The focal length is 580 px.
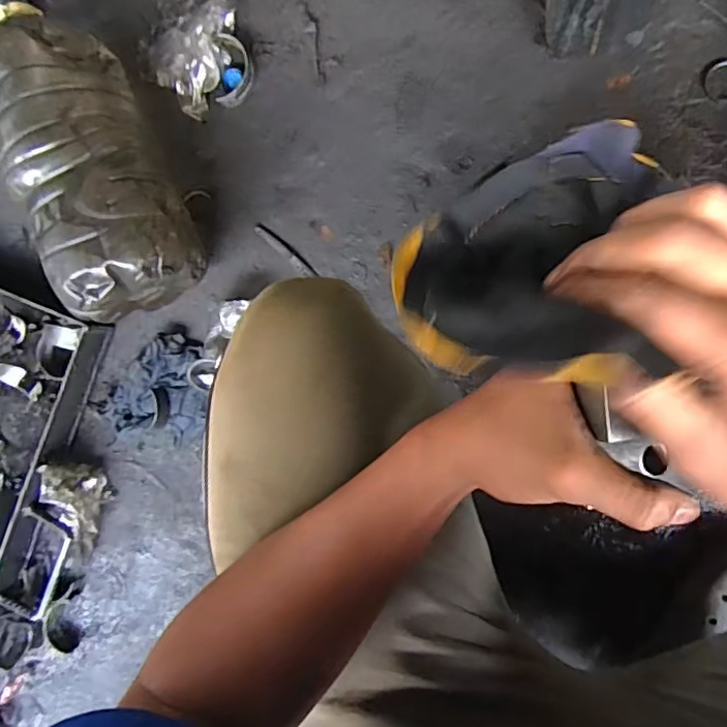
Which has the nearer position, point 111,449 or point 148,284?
point 148,284

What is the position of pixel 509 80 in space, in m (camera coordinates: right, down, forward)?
(0.175, -0.337, 0.664)

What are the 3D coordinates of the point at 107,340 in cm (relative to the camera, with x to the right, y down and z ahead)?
(-33.3, -3.1, 78.4)

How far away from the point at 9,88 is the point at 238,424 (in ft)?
1.74

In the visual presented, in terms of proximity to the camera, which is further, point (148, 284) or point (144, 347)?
point (144, 347)

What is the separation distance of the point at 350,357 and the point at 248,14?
61.0 cm

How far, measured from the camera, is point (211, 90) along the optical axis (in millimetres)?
738

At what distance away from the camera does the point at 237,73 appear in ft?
2.40

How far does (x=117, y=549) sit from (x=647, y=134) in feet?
2.75

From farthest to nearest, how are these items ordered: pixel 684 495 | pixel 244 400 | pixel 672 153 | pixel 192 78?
pixel 192 78, pixel 672 153, pixel 244 400, pixel 684 495

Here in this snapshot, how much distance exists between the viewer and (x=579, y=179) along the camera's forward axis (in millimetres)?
231

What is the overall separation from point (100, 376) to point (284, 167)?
0.37 m

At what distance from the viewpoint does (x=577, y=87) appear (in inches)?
25.49

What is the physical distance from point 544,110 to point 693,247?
1.784ft

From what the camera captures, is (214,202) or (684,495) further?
(214,202)

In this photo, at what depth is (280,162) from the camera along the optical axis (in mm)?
732

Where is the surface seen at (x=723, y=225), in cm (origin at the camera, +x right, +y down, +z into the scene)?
(12.4, -4.7, 18.7)

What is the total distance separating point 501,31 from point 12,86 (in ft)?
1.80

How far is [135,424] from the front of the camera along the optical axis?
2.492 feet

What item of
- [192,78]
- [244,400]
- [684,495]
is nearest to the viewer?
[684,495]

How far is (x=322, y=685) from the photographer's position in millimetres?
331

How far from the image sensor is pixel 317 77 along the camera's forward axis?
72.3cm

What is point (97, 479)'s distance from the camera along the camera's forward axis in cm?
78.5
